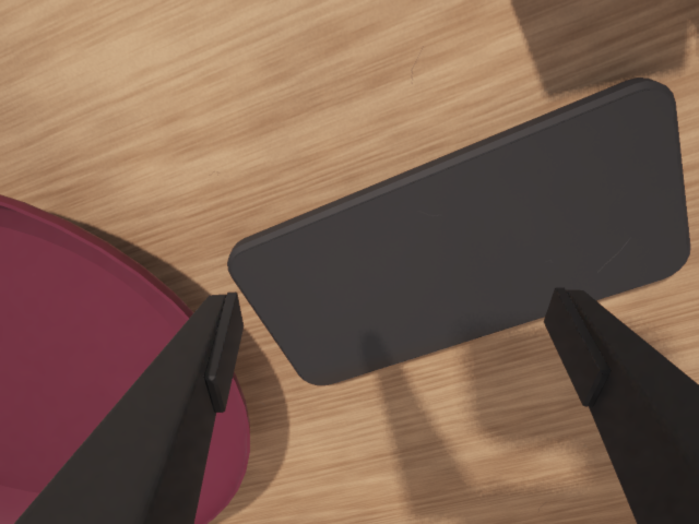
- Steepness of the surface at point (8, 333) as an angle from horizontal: 0 deg
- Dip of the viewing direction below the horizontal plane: 59 deg
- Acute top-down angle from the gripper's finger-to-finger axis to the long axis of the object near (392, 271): 24 deg
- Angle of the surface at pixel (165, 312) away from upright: 68 deg
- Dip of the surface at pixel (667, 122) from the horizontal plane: 2 deg
